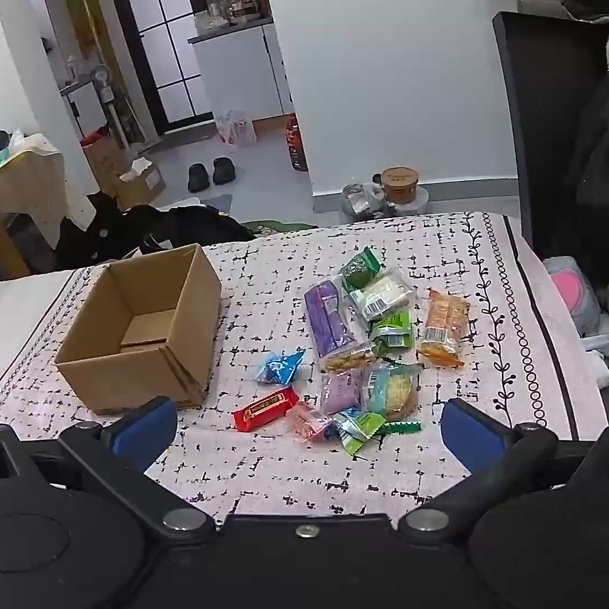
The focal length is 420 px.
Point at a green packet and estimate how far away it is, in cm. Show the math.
Location: (362, 269)
Edge pixels: (343, 283), (377, 259)
Span in the image = sqrt((377 - 343)^2 + (283 - 259)^2) = 42 px
Physical span ≈ 5.4 cm
Distance from the camera = focal length * physical span / span in the image = 420 * 5.4 / 42 = 54.0 cm
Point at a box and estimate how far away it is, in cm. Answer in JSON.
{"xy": [140, 336], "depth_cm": 56.1}
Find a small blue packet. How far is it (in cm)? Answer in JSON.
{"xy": [279, 369], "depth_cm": 43.1}
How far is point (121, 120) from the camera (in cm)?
290.3
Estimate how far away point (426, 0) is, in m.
1.063
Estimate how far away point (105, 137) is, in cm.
191.0
